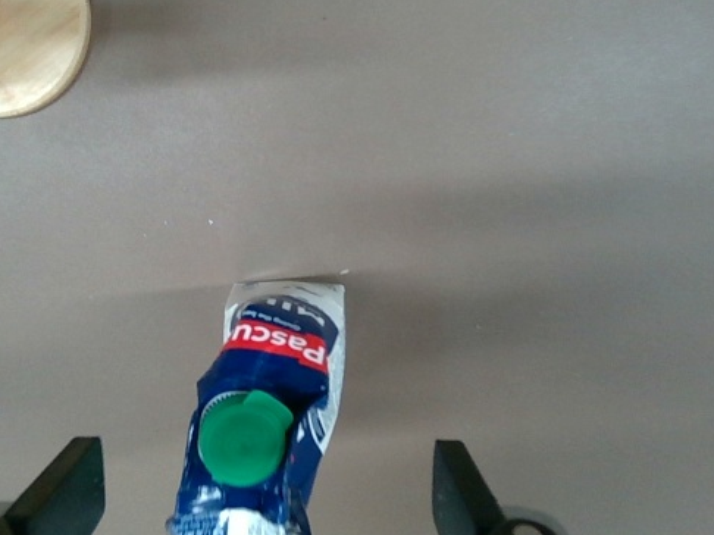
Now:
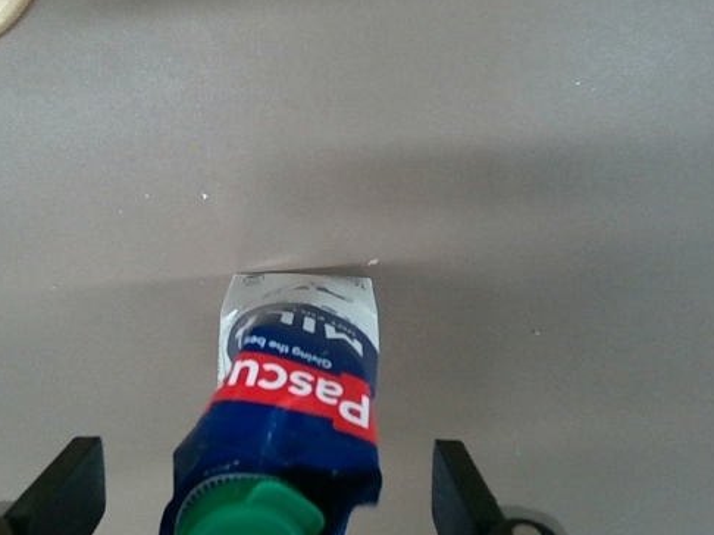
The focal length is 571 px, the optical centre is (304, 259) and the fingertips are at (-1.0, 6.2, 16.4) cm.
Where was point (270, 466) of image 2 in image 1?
[259, 386]
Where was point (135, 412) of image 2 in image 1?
[154, 395]
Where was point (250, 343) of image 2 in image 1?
[246, 315]
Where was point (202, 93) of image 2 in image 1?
[208, 142]
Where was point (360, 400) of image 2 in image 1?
[317, 348]
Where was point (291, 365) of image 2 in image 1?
[272, 328]
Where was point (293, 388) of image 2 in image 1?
[273, 340]
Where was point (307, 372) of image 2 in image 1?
[283, 332]
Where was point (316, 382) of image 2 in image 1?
[289, 338]
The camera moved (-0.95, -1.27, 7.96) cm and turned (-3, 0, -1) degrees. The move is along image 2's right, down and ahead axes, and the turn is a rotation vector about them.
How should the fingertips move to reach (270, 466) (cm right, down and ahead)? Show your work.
In image 1: (259, 386)
Lens distortion: small
Corrected for the turn = (259, 386) rotated by (3, 0, 1) degrees = (258, 354)
Shift in y = 354 − 466 = -112 px
Pixels from centre = 354 − 259 = 95 px
Depth = (focal length × move down − pixels from centre × move ahead) ÷ shift = (571 × (-1.27) − 95 × 7.96) ÷ (-112) = (-725.17 − 756.2) ÷ (-112) = -1481.37 ÷ (-112) = 13.2 cm
Right of the camera = (x − centre x) × depth ÷ focal length = (270 − 304) × 13.2 ÷ 571 = -0.8 cm
Down from the camera = (y − centre y) × depth ÷ focal length = (466 − 259) × 13.2 ÷ 571 = 4.8 cm
From the fingertips = (right, down, depth) − fingertips = (-0.8, 4.8, 13.2) − (-1.0, 6.2, 16.4) = (0.2, -1.4, -3.2) cm
Between the fingers? maybe
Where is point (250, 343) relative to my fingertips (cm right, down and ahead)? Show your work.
In image 1: (246, 315)
Lens distortion: small
Corrected for the turn = (246, 315) rotated by (3, 0, 1) degrees = (246, 284)
Shift in y = 284 − 343 = -59 px
Pixels from centre = 284 − 259 = 25 px
Depth = (focal length × move down − pixels from centre × move ahead) ÷ shift = (571 × (-1.27) − 25 × 7.96) ÷ (-59) = (-725.17 − 199) ÷ (-59) = -924.17 ÷ (-59) = 15.7 cm
Right of the camera = (x − centre x) × depth ÷ focal length = (250 − 304) × 15.7 ÷ 571 = -1.5 cm
Down from the camera = (y − centre y) × depth ÷ focal length = (343 − 259) × 15.7 ÷ 571 = 2.3 cm
From the fingertips = (right, down, depth) − fingertips = (-1.5, 2.3, 15.7) − (-1.0, 6.2, 16.4) = (-0.5, -3.9, -0.7) cm
Between the fingers? no
